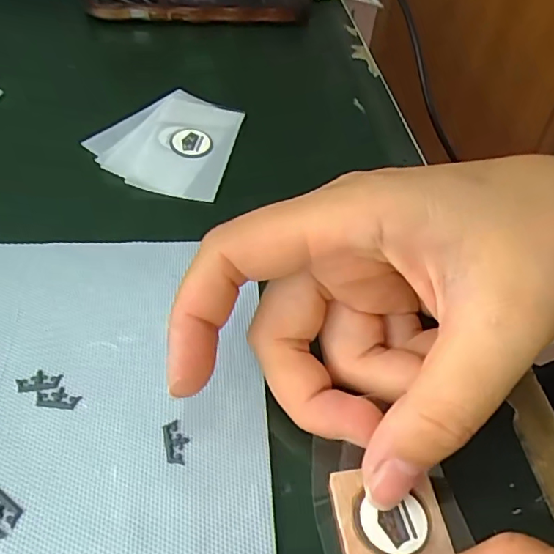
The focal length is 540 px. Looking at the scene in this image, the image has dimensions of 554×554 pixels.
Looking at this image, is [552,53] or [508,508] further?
[552,53]

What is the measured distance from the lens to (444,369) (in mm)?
138

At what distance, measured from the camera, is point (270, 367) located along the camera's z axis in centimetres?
16.7

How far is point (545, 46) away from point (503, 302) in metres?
1.170

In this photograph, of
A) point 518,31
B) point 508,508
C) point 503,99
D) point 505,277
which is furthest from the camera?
point 503,99

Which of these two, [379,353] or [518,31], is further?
[518,31]

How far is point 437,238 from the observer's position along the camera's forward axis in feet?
0.471

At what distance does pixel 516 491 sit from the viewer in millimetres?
163

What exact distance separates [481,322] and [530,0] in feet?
3.722

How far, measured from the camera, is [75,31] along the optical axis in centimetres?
35.6

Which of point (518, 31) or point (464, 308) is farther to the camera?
point (518, 31)

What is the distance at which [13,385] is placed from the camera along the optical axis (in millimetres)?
174

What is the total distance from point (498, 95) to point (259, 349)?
119.2cm

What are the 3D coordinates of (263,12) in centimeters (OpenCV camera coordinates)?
(-0.9, -17.9, 36.6)

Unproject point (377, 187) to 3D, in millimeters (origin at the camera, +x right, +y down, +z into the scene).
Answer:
(27, -24, 147)

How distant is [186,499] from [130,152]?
0.540 feet

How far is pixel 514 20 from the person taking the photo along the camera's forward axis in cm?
104.6

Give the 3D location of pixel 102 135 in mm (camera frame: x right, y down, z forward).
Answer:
(-86, -69, 266)

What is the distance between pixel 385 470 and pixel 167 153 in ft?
0.592

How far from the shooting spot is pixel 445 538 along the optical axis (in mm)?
148

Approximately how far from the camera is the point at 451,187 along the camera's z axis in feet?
0.483

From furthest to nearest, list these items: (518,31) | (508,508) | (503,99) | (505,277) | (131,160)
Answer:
(503,99) > (518,31) > (131,160) > (508,508) > (505,277)
